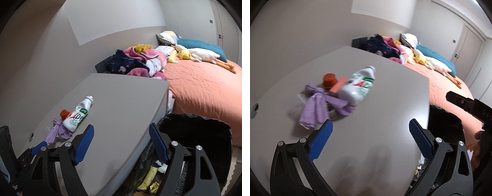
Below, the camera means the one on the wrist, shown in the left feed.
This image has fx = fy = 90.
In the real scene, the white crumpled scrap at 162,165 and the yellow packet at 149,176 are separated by 78 mm, point to point.
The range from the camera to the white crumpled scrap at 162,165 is 325 mm.
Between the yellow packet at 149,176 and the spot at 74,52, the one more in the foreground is the yellow packet at 149,176.
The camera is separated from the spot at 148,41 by 1072 mm.
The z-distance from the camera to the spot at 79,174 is 157 mm.
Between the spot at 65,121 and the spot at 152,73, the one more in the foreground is the spot at 65,121.
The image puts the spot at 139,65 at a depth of 524 mm.
